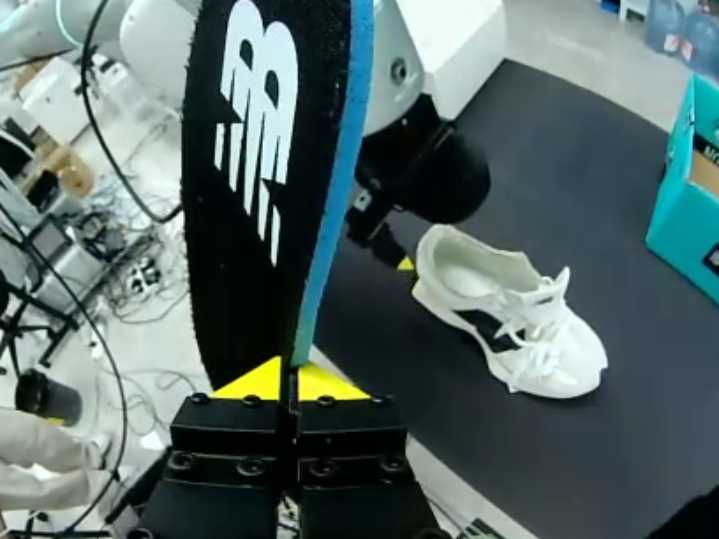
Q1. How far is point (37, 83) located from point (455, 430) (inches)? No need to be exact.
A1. 168 inches

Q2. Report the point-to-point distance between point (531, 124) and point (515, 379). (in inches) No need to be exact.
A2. 18 inches

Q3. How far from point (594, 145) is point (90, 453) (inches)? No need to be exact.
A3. 76 inches

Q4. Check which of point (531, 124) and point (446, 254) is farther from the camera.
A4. Point (531, 124)

